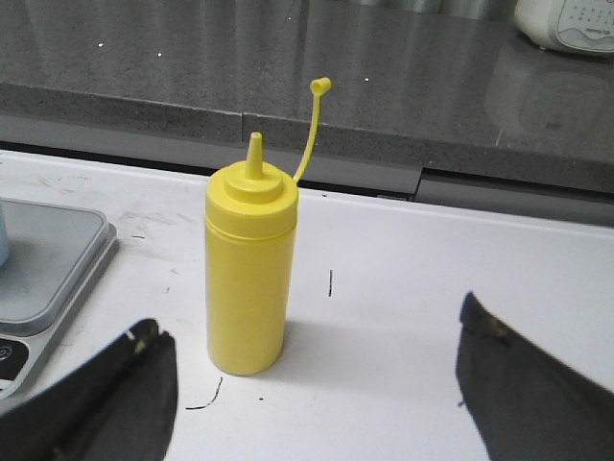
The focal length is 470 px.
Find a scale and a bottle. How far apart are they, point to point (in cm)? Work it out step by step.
Scale: pixel (62, 247), depth ≈ 42.7 cm
Bottle: pixel (252, 197), depth ≈ 28.9 cm
Offset in the image plane ≈ 18.9 cm
Depth offset = 42.7 - 28.9 = 13.8 cm
Distance = √(offset in the image plane² + depth offset²) = √(18.9² + 13.8²) = 23.4 cm
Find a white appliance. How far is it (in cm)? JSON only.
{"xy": [572, 26], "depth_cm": 81.9}
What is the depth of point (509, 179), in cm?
56.9
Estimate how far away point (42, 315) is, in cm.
37.0
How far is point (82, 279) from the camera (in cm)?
42.1
